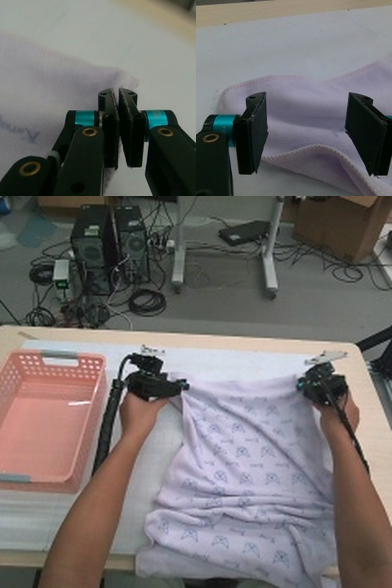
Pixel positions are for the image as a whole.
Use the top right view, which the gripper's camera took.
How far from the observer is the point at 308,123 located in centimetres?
15.5

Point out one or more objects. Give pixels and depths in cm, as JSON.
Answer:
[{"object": "hemmed cloth", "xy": [313, 126], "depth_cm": 15.4}]

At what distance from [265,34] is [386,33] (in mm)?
194

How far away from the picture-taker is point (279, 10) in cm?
26.0

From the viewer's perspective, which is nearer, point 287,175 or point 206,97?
point 287,175

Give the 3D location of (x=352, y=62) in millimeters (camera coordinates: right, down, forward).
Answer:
(72, -44, 219)

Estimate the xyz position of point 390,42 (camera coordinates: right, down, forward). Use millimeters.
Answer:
(144, -82, 266)

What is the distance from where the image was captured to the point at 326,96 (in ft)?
0.56

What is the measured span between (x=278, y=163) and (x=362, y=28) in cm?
24.2

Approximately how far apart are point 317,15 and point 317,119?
17.5cm

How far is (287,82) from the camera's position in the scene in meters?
0.17

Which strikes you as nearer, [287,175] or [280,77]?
[287,175]

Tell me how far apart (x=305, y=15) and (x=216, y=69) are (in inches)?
6.14

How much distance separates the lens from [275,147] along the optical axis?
4.95 inches

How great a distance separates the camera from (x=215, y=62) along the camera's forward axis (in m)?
0.17

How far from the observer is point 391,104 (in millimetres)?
192

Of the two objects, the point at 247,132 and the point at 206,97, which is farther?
the point at 206,97

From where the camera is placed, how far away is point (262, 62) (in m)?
0.19
